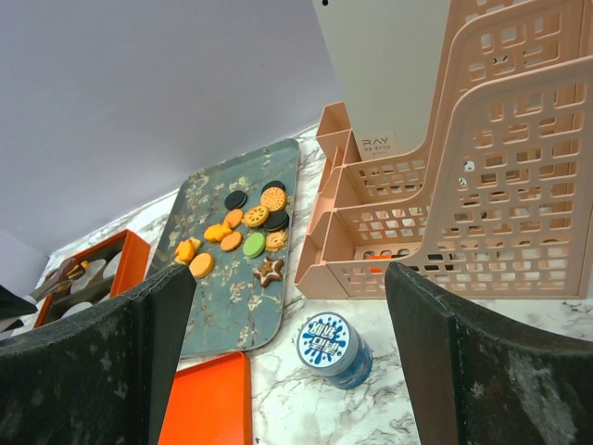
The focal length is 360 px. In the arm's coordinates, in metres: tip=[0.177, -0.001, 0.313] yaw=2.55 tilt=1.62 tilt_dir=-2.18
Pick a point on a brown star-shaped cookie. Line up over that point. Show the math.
Brown star-shaped cookie: pixel (269, 273)
Where the gripper would land: (433, 436)
Error right in the image: about -0.184 m
Error up in the image: about 0.236 m
Image right, in the arm's axes = (cos(yaw), sin(yaw)) = (cos(2.55), sin(2.55)) = (-0.830, 0.558)
Image up, in the arm's axes = (-sin(yaw), cos(yaw)) = (-0.558, -0.830)
Move = error right * image right + error up * image up = -0.184 * (-0.830, 0.558) + 0.236 * (-0.558, -0.830) = (0.021, -0.299) m
New position = tip + move = (0.177, -0.001) + (0.021, -0.299) = (0.198, -0.300) m
Length of the move = sqrt(0.021^2 + (-0.299)^2) = 0.300 m
Lined up already (within 0.02 m)? 0.300 >= 0.02, so no
